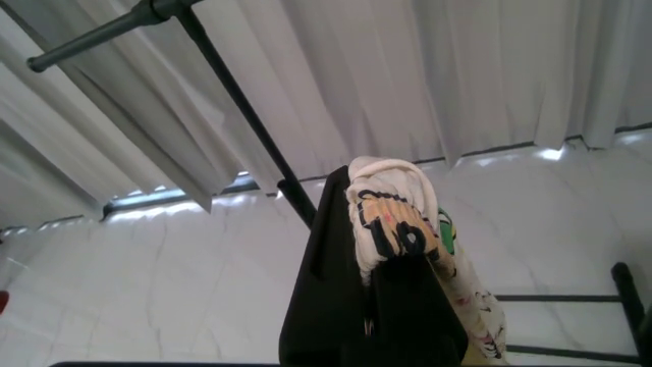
Could you estimate how far the spot at pixel (600, 59) is from the camera (centimetres)?
107 centimeters
Distance of the spot at pixel (611, 228) from the lens (centimetres)?
110 centimeters
Can you measure the spot at pixel (600, 59) to the spot at pixel (150, 187) (centimetres)?
237 centimeters
Which object has the greater depth, the spot at pixel (102, 258) or the spot at pixel (508, 220)?
the spot at pixel (102, 258)
If you stretched a string from the spot at pixel (577, 68) straight to the spot at pixel (508, 220), how long would it be (centimetres)?
58 centimeters
distance from camera to the spot at pixel (181, 346) (centimetres)?
142 centimeters
What's the camera depth reading for the spot at pixel (577, 68) (centimetres)?
113 centimeters
